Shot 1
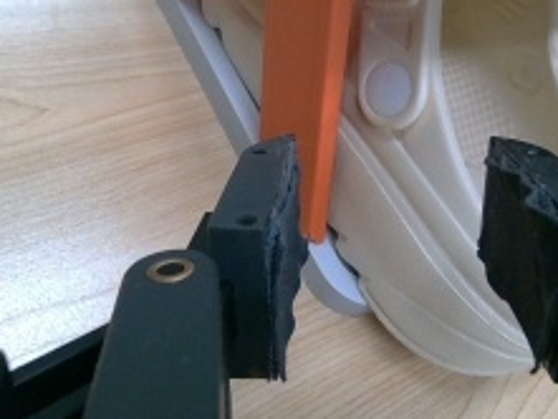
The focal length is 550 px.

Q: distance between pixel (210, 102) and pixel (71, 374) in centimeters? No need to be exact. approx. 15 centimeters
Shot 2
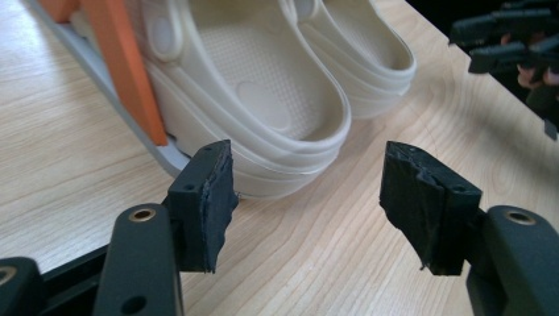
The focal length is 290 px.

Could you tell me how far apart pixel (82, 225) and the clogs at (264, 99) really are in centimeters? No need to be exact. approx. 11 centimeters
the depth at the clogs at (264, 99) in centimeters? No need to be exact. approx. 17 centimeters
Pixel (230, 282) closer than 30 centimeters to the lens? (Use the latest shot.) yes
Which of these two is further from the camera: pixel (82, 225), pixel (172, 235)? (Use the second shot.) pixel (82, 225)
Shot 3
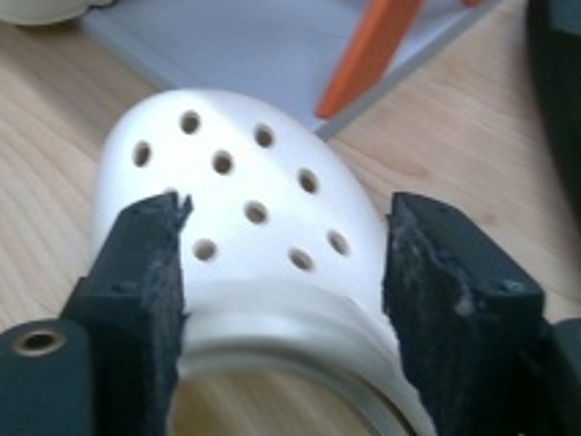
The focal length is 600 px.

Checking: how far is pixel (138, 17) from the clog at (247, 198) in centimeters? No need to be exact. approx. 18 centimeters
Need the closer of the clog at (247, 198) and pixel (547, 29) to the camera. the clog at (247, 198)
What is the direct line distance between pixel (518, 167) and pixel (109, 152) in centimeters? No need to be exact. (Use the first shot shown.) approx. 14 centimeters
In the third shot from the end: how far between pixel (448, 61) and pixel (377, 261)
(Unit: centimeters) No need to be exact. approx. 9 centimeters
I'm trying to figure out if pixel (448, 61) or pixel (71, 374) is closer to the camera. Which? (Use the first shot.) pixel (71, 374)
